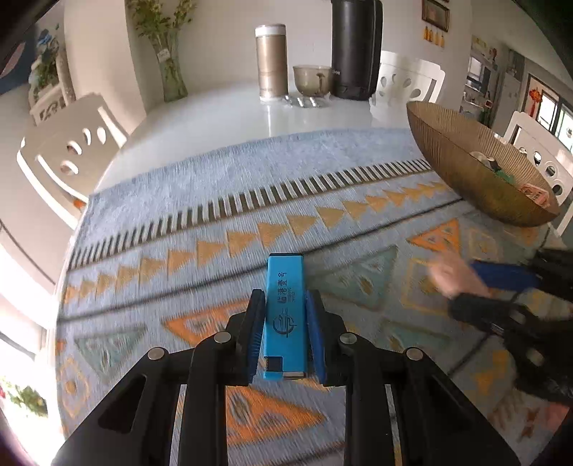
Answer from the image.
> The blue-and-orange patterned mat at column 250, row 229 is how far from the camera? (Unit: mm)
177 mm
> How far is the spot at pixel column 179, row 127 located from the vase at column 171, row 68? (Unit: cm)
43.3 cm
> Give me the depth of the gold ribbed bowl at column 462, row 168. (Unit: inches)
5.7 in
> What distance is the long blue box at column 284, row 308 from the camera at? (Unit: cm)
11.7 cm
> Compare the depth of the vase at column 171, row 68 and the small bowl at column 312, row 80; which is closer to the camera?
The small bowl
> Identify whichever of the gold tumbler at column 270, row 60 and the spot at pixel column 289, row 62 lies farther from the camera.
The spot at pixel column 289, row 62
